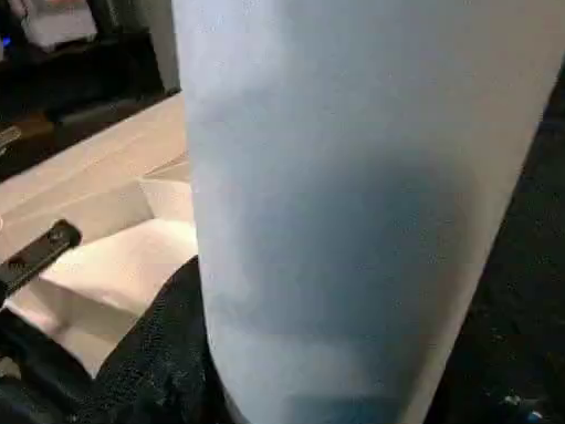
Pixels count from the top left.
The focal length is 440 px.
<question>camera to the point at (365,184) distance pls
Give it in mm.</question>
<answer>48 mm</answer>
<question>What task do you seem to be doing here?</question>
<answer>Perhaps handling a pale object, but it's unclear</answer>
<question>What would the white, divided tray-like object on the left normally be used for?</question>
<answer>Holding and sorting items</answer>
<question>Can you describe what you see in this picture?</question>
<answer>A large, smooth, pale bluish-white object fills the middle of the view up close, with a white compartmented tray-like object to the left and dark surroundings.</answer>
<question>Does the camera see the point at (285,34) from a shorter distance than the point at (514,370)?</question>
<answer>Yes</answer>
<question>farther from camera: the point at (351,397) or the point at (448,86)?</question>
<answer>The point at (351,397)</answer>
